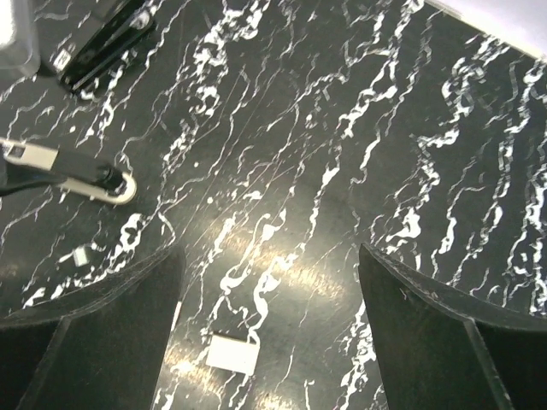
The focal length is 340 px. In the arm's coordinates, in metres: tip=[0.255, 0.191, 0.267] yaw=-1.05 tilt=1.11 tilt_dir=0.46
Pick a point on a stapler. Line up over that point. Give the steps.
Stapler: at (116, 25)
Where the gripper would land: (247, 277)
Error right in the picture ≈ -0.166 m
Error up in the picture ≈ 0.295 m
Picture right, in the arm's axes = (cos(yaw), sin(yaw)) = (cos(-1.05), sin(-1.05)) = (0.498, -0.867)
Picture up, in the arm's axes = (-sin(yaw), cos(yaw)) = (0.867, 0.498)
Move = error right × picture right + error up × picture up = -0.166 × (0.498, -0.867) + 0.295 × (0.867, 0.498) = (0.173, 0.291) m
Target = tip + move = (0.255, 0.191) + (0.173, 0.291) = (0.428, 0.482) m
Length of the move = √(0.173² + 0.291²) = 0.339 m
Already lined up (within 0.02 m)? 0.339 ≥ 0.02, so no
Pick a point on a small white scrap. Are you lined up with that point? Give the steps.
Small white scrap: at (232, 354)
Where the gripper would land: (247, 277)
Error right in the picture ≈ -0.015 m
Error up in the picture ≈ -0.084 m
Picture right, in the arm's axes = (cos(yaw), sin(yaw)) = (cos(-1.05), sin(-1.05)) = (0.498, -0.867)
Picture up, in the arm's axes = (-sin(yaw), cos(yaw)) = (0.867, 0.498)
Move = error right × picture right + error up × picture up = -0.015 × (0.498, -0.867) + (-0.084) × (0.867, 0.498) = (-0.080, -0.029) m
Target = tip + move = (0.255, 0.191) + (-0.080, -0.029) = (0.175, 0.162) m
Length of the move = √((-0.080)² + (-0.029)²) = 0.085 m
Lined up (within 0.02 m)? 0.085 ≥ 0.02, so no
